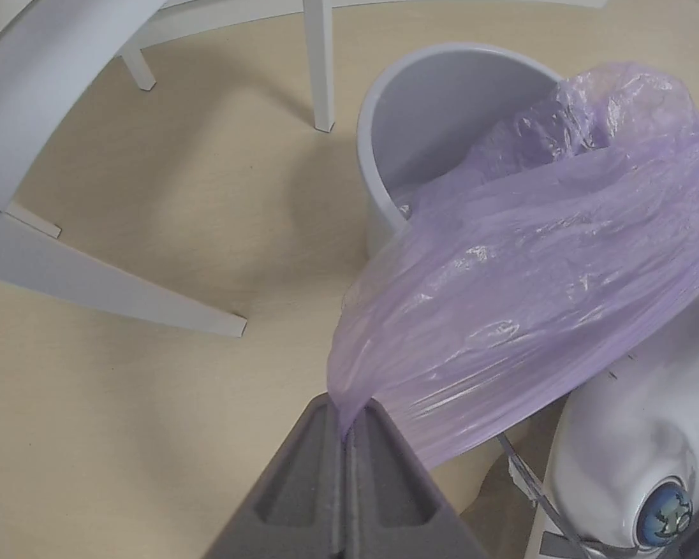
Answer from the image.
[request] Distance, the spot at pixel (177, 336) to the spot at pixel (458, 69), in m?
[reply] Roughly 0.459 meters.
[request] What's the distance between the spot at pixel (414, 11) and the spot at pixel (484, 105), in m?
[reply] About 0.491 meters, straight-line.
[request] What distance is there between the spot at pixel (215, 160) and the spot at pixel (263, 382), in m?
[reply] That's roughly 0.340 meters.
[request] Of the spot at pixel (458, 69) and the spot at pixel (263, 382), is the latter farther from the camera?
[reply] yes
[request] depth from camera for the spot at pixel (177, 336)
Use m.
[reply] It's 0.417 meters away.
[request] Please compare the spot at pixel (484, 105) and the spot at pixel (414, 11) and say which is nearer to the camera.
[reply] It looks like the spot at pixel (484, 105) is nearer.
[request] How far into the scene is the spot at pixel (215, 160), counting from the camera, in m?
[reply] The spot at pixel (215, 160) sits about 0.473 meters away.
